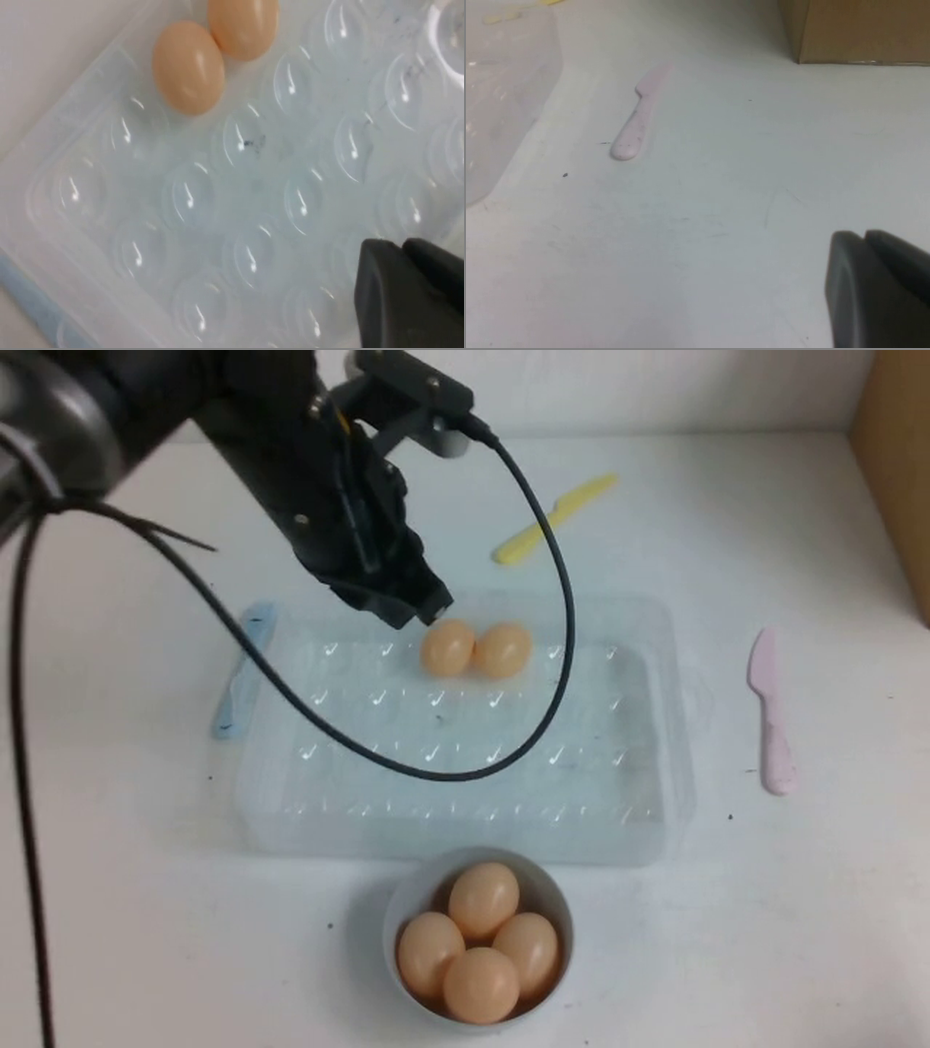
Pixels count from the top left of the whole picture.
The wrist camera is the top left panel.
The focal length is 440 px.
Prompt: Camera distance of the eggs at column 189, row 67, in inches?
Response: 10.0

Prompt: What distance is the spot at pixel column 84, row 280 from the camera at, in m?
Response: 0.295

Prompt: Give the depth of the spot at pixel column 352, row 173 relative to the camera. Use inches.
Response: 11.4

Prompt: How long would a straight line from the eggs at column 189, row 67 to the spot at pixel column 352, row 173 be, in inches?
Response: 4.9

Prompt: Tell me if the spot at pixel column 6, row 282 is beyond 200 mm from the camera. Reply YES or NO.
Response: YES

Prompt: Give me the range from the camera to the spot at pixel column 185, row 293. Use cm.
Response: 29.2

